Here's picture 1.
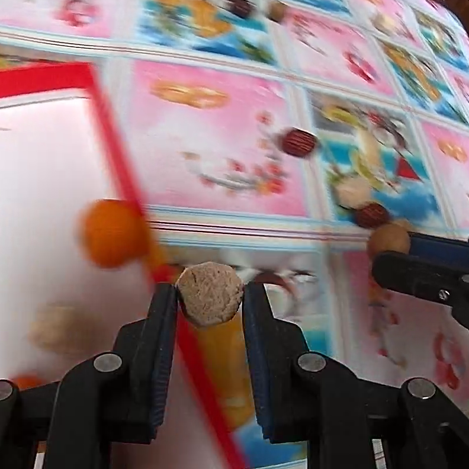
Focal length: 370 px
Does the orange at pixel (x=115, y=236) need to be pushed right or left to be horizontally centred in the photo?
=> right
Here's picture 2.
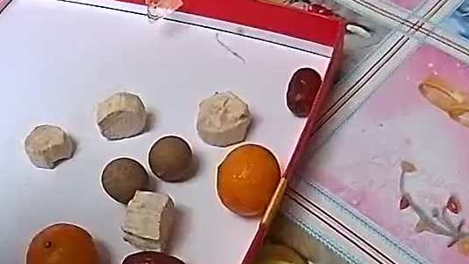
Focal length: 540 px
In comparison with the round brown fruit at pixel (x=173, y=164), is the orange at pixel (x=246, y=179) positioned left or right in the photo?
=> right
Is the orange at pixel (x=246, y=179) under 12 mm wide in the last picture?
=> no
